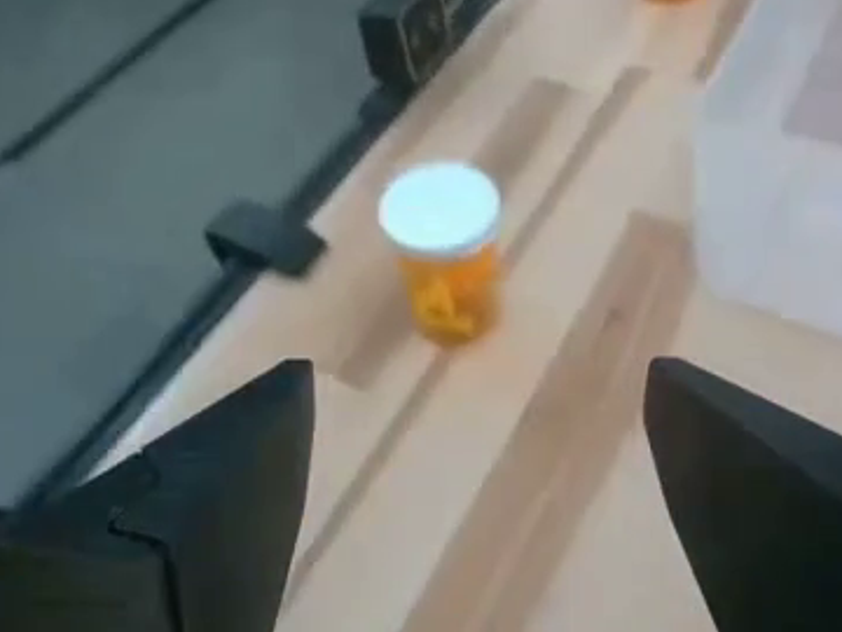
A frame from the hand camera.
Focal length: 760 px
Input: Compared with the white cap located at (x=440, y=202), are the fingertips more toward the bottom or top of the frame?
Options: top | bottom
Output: bottom
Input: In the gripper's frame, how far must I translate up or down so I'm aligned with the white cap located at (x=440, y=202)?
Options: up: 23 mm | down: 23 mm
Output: down: 23 mm
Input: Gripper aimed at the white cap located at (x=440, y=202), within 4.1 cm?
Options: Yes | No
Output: Yes
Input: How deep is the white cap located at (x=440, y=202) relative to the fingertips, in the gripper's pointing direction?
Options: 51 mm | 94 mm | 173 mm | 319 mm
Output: 173 mm
